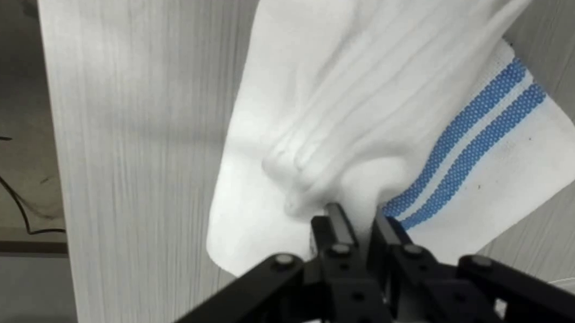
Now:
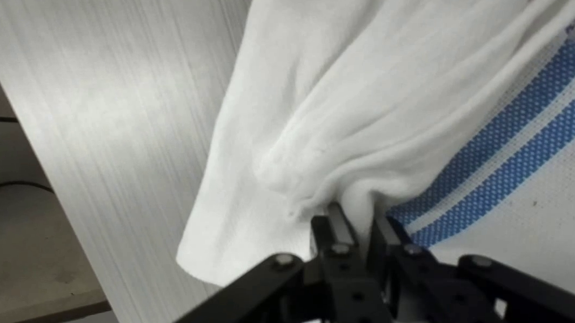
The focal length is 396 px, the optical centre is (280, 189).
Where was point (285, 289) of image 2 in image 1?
on the gripper
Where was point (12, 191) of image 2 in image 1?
out of view
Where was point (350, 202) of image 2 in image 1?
moved
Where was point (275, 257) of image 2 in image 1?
on the gripper
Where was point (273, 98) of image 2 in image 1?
out of view
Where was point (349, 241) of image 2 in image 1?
on the gripper
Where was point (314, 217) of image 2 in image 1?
moved
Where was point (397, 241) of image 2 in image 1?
on the gripper
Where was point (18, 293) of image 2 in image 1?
out of view
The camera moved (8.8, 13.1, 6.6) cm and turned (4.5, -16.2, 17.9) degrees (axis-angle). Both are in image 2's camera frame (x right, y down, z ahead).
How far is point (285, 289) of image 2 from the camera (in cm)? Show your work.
Same point in image 1: it moves with the camera, so can't triangulate
Estimated depth ~ 10.8 cm
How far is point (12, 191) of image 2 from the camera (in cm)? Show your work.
Same point in image 1: out of view, so can't triangulate
Estimated depth ~ 119.5 cm
